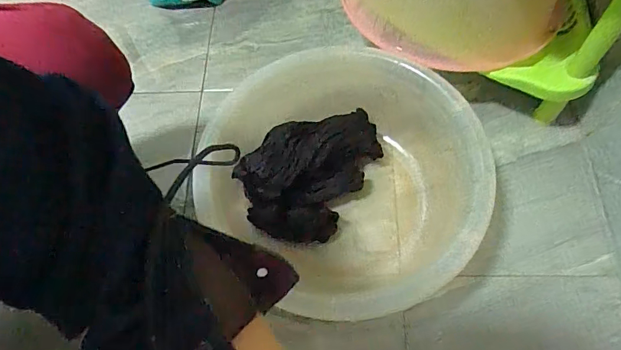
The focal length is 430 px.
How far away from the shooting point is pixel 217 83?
705mm

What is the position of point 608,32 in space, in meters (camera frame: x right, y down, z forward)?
(0.333, -0.158, 0.481)

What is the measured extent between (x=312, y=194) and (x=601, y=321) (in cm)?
38.2

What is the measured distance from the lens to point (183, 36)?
0.774 m

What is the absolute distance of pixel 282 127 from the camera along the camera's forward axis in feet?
1.977

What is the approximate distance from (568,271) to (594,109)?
22.8 centimetres

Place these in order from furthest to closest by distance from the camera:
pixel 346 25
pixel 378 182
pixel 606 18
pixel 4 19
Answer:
pixel 346 25
pixel 378 182
pixel 606 18
pixel 4 19

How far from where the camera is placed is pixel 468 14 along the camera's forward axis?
1.762 feet

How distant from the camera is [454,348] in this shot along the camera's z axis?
1.728 ft

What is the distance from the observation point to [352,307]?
43.1cm

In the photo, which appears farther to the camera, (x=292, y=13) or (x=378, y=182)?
(x=292, y=13)

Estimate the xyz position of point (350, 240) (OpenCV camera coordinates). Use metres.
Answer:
(0.055, 0.088, 0.581)

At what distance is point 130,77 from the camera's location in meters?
0.437

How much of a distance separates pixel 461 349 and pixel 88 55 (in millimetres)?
528

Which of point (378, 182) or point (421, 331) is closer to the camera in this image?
point (421, 331)

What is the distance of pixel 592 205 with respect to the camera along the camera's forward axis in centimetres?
57.5

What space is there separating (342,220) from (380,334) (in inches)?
5.97

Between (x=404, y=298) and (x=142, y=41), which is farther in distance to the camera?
(x=142, y=41)

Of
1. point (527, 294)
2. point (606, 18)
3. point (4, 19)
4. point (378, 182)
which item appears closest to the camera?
point (4, 19)

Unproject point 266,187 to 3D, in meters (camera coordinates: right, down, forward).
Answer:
(-0.056, 0.016, 0.546)

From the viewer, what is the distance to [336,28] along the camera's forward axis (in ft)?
2.443

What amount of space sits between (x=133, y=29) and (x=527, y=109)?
68.1cm
